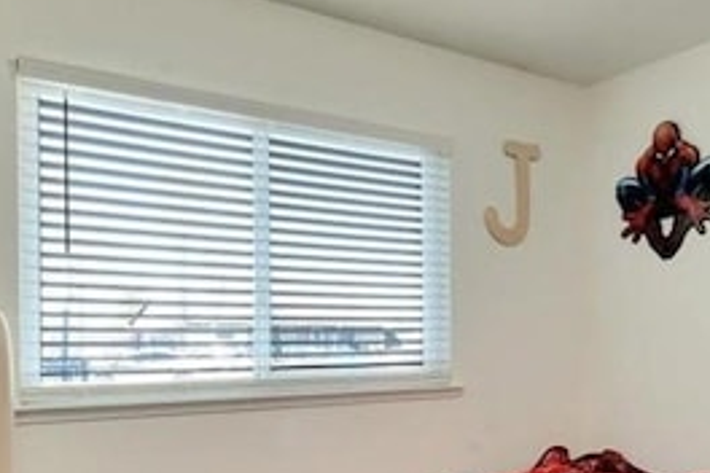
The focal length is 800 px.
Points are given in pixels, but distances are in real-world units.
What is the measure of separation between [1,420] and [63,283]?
46 centimetres

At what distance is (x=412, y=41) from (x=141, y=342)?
5.11 feet

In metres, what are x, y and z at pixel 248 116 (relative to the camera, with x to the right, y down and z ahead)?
(-0.34, -0.40, 2.95)

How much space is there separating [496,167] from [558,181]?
0.36 m

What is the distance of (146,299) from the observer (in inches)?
108

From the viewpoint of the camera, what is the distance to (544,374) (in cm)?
347

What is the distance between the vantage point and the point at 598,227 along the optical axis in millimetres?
3641

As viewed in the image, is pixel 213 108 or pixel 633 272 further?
pixel 633 272

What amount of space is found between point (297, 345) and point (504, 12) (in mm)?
1436

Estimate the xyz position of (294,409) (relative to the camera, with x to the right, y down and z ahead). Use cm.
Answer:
(-20, 62, 291)

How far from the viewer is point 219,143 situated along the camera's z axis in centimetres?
292

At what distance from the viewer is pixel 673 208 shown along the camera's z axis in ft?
10.6

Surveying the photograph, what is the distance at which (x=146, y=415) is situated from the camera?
2675mm

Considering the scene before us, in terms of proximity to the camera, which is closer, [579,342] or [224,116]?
[224,116]

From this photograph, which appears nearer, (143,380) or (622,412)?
(143,380)

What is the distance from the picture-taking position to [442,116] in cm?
336

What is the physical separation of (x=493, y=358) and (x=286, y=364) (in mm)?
916

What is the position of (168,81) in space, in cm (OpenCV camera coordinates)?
(-57, -48, 283)

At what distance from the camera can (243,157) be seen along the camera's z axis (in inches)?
116

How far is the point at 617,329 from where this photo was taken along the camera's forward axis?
3.49m

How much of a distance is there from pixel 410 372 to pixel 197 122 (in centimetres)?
119
